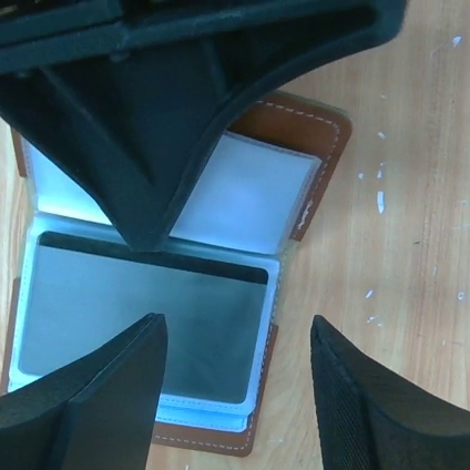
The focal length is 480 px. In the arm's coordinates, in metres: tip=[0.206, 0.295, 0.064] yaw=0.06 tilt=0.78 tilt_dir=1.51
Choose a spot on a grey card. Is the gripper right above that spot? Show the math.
Grey card: at (198, 293)
Where the gripper would land: (228, 307)
Offset right in the picture ≈ -0.011 m
Offset up in the picture ≈ 0.006 m
Picture right, in the arm's axes = (cos(yaw), sin(yaw)) = (cos(0.06), sin(0.06)) = (0.998, 0.060)
Picture up, in the arm's axes = (-sin(yaw), cos(yaw)) = (-0.060, 0.998)
Move = offset right × picture right + offset up × picture up = -0.011 × (0.998, 0.060) + 0.006 × (-0.060, 0.998) = (-0.011, 0.005) m
New position = tip + move = (0.206, 0.295) + (-0.011, 0.005) = (0.195, 0.300) m
Distance to move = √((-0.011)² + 0.005²) = 0.012 m
Lined up (within 0.02 m)? 0.012 < 0.02, so yes
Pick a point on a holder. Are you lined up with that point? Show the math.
Holder: at (242, 194)
Where the gripper would land: (228, 307)
Offset right in the picture ≈ 0.003 m
Offset up in the picture ≈ 0.041 m
Picture right, in the arm's axes = (cos(yaw), sin(yaw)) = (cos(0.06), sin(0.06)) = (0.998, 0.060)
Picture up, in the arm's axes = (-sin(yaw), cos(yaw)) = (-0.060, 0.998)
Move = offset right × picture right + offset up × picture up = 0.003 × (0.998, 0.060) + 0.041 × (-0.060, 0.998) = (0.001, 0.041) m
New position = tip + move = (0.206, 0.295) + (0.001, 0.041) = (0.207, 0.336) m
Distance to move = √(0.001² + 0.041²) = 0.041 m
Lined up (within 0.02 m)? 0.041 ≥ 0.02, so no
